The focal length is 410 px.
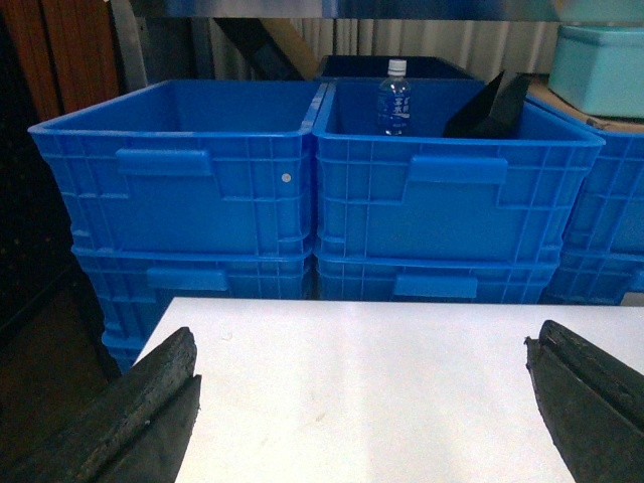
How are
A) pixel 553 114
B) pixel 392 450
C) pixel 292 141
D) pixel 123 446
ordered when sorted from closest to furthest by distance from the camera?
pixel 123 446
pixel 392 450
pixel 292 141
pixel 553 114

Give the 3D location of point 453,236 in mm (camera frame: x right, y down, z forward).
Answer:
(148, -17, 490)

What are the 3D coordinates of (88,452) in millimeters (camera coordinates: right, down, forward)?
(-37, 31, 62)

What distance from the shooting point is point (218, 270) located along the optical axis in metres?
0.51

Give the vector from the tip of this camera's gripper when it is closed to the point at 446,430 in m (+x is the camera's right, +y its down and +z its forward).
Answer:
(0.095, 0.138, 0.261)

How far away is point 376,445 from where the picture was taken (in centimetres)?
34.8

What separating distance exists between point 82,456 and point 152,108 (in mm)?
749

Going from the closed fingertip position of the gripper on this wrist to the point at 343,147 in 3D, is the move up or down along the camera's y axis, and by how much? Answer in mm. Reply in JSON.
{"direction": "up", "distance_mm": 133}

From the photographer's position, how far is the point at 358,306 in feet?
1.67

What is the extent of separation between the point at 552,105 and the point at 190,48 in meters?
0.86

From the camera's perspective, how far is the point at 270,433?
358mm

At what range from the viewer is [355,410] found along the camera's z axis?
0.38 meters

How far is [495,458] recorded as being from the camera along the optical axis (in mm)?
338

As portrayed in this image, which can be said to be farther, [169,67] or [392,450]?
[169,67]

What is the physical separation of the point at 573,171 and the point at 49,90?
0.92 m

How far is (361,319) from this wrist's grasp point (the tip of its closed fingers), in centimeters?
39.4

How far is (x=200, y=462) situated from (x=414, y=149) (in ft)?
1.17

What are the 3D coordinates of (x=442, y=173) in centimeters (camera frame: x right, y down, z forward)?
(11.9, -8.2, 43.2)

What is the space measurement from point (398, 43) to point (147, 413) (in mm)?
2062

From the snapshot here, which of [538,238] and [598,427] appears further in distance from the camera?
[538,238]

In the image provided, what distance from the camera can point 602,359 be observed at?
0.08m

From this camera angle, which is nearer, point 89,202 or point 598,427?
point 598,427

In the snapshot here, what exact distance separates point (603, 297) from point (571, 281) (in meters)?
0.06

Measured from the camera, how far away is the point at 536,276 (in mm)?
516

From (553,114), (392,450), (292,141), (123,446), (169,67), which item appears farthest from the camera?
(169,67)

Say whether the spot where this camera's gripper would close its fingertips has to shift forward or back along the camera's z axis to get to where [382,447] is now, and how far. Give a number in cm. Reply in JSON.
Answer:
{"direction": "forward", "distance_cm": 24.7}

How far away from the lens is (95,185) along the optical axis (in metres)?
0.46
